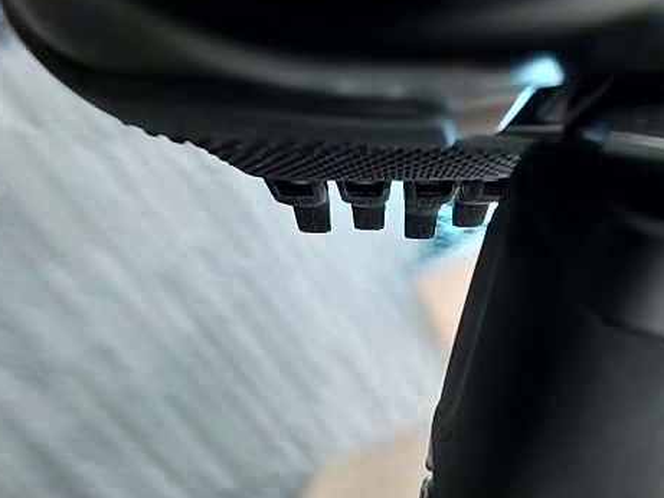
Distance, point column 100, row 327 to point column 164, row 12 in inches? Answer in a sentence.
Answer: The straight-line distance between point column 100, row 327 and point column 164, row 12 is 41.2 inches.
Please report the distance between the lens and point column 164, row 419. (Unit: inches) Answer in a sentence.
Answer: From where the picture was taken, point column 164, row 419 is about 38.0 inches away.
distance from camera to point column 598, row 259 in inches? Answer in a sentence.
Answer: The image puts point column 598, row 259 at a depth of 1.7 inches.
